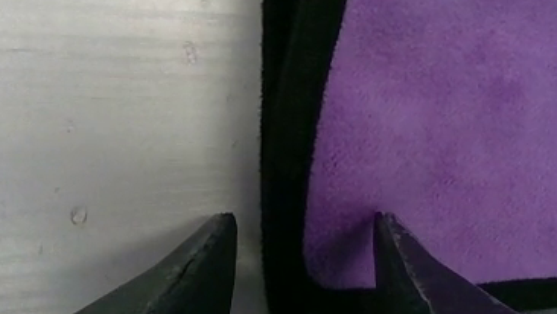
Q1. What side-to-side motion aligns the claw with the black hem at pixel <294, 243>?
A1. left 0.1 in

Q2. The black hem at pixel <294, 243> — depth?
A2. 5.7 in

